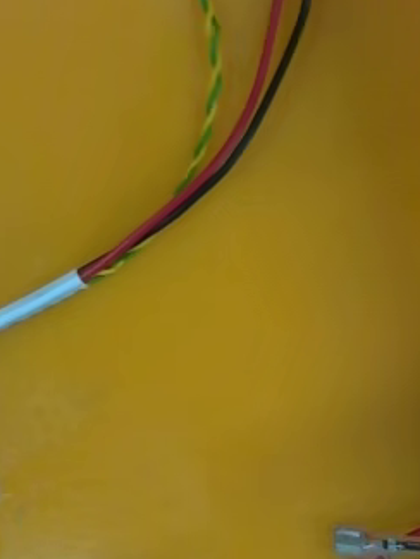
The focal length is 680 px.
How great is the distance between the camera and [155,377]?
0.16m

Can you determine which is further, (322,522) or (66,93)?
(322,522)

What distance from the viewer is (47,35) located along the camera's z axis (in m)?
0.14

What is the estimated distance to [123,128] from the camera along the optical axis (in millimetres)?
146

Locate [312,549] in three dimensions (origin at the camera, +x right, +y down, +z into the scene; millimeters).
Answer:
(27, 71, 174)

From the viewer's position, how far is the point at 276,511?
0.558 ft

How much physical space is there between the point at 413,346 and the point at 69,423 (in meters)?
0.08

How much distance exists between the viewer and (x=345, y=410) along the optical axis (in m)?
0.17

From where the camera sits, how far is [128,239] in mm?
148

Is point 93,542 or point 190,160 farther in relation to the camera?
point 93,542

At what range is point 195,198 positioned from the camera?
0.14m

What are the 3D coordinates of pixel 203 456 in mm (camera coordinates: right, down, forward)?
(-1, 44, 165)

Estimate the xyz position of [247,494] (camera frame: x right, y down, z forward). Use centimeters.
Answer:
(0.9, 5.4, 16.8)

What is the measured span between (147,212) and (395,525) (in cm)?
10.3

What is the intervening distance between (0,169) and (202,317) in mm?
55

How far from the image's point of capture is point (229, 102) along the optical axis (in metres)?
0.14

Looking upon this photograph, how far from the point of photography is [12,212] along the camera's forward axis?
148 millimetres

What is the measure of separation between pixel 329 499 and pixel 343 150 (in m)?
0.09

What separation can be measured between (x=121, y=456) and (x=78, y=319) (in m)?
0.04

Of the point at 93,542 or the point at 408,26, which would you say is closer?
the point at 408,26
